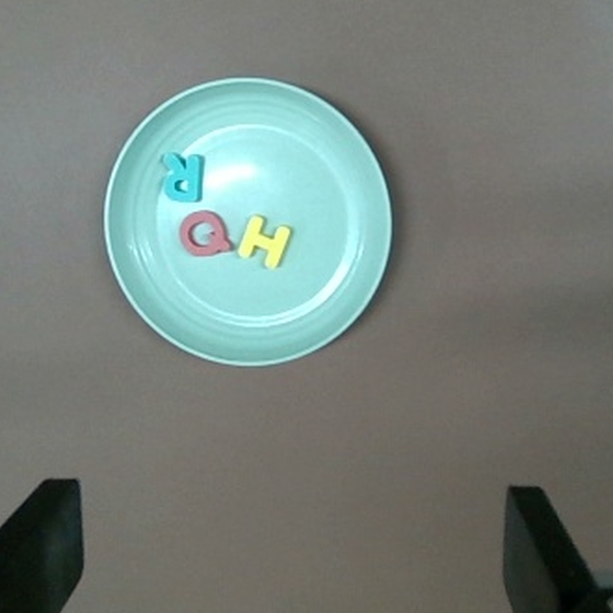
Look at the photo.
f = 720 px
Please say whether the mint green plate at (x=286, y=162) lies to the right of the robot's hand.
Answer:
No.
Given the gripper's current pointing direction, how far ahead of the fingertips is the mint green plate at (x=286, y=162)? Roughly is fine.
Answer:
Around 36 centimeters.
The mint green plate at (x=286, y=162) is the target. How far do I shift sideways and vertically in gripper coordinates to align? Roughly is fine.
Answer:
3 centimeters left and 9 centimeters up.
